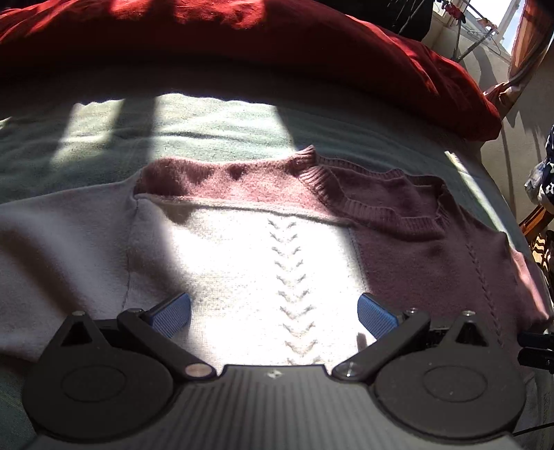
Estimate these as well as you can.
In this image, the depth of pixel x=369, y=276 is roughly 18.0 centimeters.
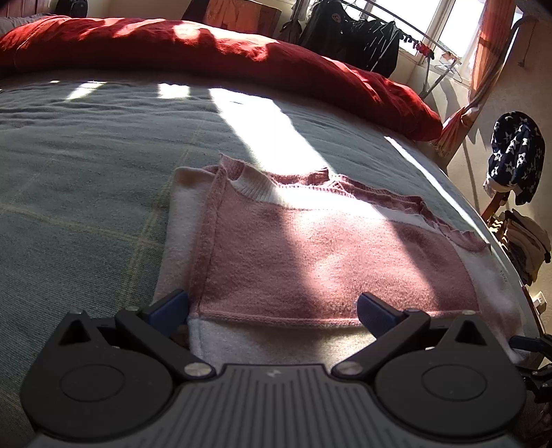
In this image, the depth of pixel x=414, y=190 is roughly 43.7 centimeters.
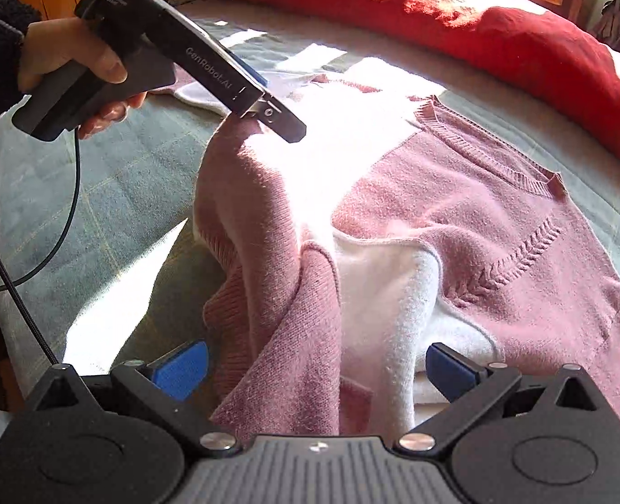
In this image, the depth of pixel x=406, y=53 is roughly 53.2 centimeters.
